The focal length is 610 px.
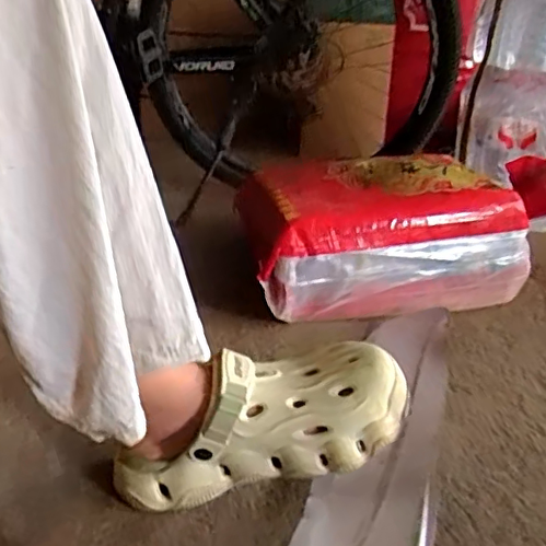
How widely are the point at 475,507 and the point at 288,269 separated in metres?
0.365

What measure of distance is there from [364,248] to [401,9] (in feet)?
4.169

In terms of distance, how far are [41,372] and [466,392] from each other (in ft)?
1.658

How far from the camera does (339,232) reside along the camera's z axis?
0.816 metres

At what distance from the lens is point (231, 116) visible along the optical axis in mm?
1208

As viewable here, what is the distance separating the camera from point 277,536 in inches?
21.16

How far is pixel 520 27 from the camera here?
1.095 meters

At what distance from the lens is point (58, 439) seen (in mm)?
620

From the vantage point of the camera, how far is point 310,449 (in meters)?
0.506

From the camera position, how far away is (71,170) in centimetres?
32.8

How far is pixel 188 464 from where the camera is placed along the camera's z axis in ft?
1.724

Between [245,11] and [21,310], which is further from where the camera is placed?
[245,11]

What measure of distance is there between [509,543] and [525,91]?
92.8 cm

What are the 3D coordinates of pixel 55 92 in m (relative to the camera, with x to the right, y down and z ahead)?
(-0.112, -0.093, 0.310)

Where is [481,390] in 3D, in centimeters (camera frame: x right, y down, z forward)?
(25.1, 14.0, 74.5)

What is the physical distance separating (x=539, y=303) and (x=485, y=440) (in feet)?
1.186

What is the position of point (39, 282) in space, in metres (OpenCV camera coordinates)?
(-0.136, 0.005, 0.359)

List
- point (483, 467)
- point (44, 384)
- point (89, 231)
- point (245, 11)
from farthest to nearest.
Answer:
point (245, 11), point (483, 467), point (44, 384), point (89, 231)

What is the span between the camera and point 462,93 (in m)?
1.482

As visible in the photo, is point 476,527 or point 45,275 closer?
point 45,275

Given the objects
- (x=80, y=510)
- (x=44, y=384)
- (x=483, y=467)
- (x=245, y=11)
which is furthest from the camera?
(x=245, y=11)

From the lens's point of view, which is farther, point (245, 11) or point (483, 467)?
point (245, 11)

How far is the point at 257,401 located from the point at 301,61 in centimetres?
80.6
